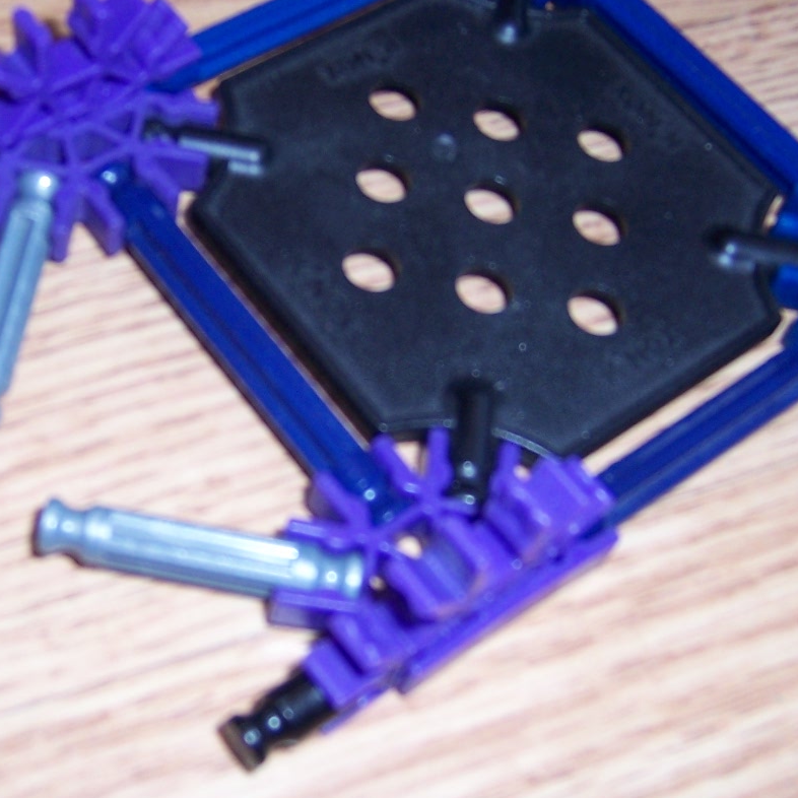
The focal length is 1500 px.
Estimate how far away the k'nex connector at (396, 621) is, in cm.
15.0
